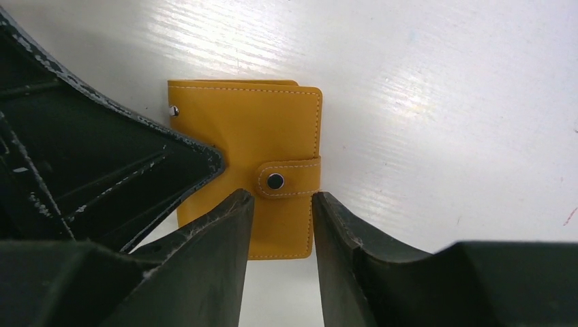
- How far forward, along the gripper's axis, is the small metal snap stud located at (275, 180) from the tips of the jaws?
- 15 mm
